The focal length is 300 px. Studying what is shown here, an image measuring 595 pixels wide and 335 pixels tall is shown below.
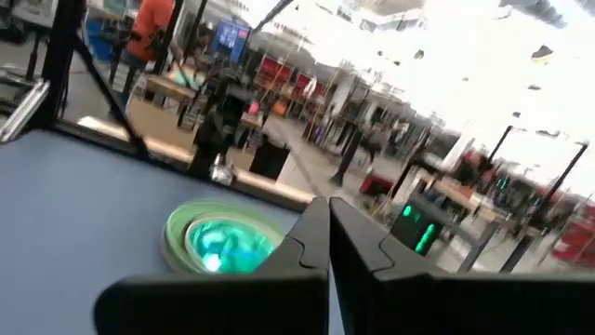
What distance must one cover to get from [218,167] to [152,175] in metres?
0.179

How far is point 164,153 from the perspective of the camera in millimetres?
841

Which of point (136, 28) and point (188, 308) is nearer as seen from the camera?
point (188, 308)

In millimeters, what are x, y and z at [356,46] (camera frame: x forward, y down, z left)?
(5300, -2161, -1077)

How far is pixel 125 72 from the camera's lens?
231.0 centimetres

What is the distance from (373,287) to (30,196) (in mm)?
584

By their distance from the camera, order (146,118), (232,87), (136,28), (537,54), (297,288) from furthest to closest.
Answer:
(537,54) → (136,28) → (146,118) → (232,87) → (297,288)

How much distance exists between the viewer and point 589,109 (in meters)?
3.949

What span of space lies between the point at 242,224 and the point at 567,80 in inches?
209.10

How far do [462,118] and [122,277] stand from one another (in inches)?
216.81

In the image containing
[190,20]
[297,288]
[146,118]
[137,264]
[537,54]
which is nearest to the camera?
[297,288]

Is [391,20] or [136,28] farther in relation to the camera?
[391,20]

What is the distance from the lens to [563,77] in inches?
160.71

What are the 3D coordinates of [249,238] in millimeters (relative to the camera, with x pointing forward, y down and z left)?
(572, 133, 87)

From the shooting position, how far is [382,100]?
538.8cm

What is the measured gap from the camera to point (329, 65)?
5.357m

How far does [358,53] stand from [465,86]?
1.848 meters

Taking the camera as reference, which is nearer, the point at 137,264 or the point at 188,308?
the point at 188,308

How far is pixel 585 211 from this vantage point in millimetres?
4198

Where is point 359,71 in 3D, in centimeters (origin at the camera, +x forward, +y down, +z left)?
(539.4, -174.6, -114.5)

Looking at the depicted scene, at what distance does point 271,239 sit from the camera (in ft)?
1.947

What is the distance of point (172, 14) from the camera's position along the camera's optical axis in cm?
259.8

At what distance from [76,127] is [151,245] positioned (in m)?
0.481
